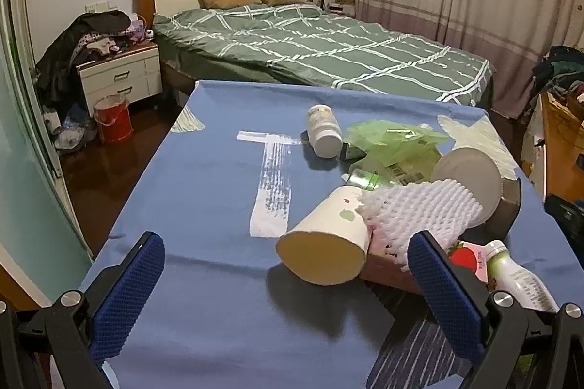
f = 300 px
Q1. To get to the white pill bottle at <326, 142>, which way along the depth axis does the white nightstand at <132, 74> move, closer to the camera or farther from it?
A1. Closer

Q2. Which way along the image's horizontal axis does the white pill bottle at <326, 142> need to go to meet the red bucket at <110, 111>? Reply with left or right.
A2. Left

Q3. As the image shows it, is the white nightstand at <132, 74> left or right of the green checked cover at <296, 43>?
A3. Left

